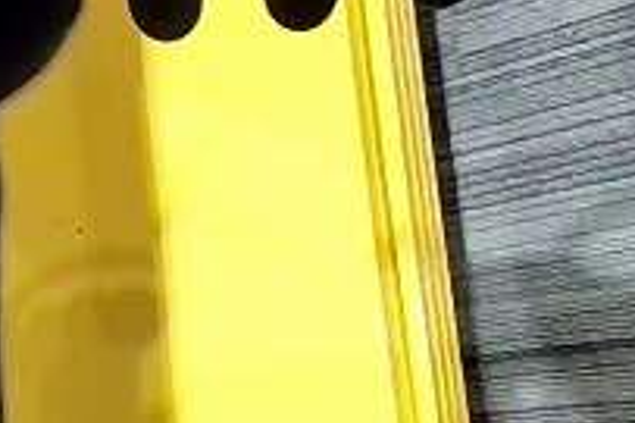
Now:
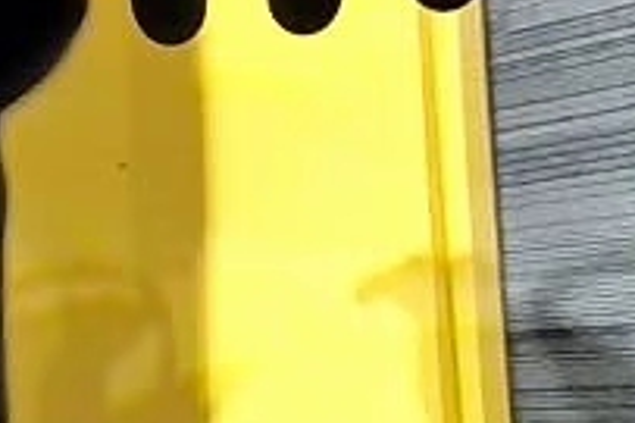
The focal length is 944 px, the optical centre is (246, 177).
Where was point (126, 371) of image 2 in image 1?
out of view
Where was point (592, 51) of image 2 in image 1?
[542, 70]
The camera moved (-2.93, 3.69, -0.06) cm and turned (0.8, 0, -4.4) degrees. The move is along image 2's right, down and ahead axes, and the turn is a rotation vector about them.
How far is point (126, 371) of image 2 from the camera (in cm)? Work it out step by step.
Same point in image 1: out of view, so can't triangulate
Depth by eye ≈ 52.6 cm
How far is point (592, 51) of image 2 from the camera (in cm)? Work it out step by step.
Same point in image 1: (542, 70)
Lens distortion: small
Without the rotation = (542, 70) rotated by (-0.8, 0, 4.4) degrees = (548, 106)
Disparity in y = 106 - 51 = 55 px
Pixels from centre = 106 - 177 = -71 px
Depth = (focal length * move down - pixels from centre * move ahead) / disparity = (944 * 3.69 - (-71) * (-0.06)) / 55 = (3483.36 - 4.26) / 55 = 3479.1 / 55 = 63.3 cm
